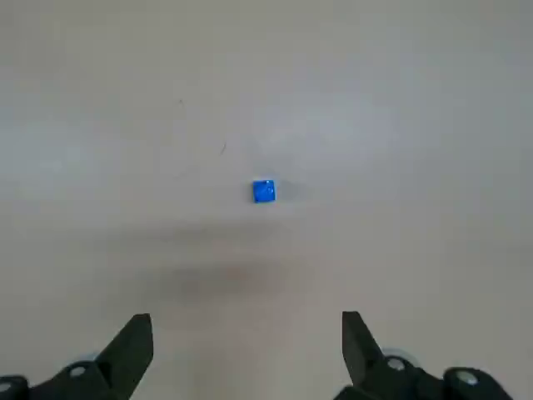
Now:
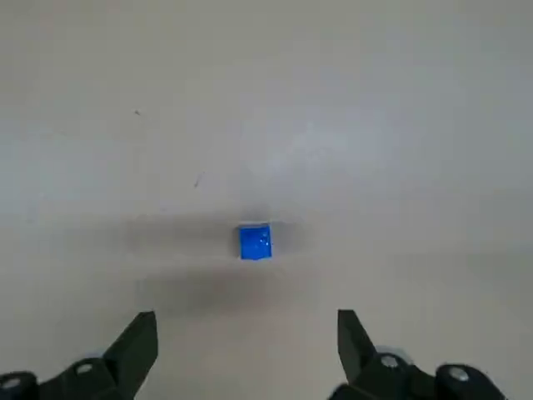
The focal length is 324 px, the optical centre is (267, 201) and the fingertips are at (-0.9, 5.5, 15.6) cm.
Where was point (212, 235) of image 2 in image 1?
[233, 188]
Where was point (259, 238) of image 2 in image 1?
[266, 187]
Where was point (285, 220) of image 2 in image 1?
[285, 178]
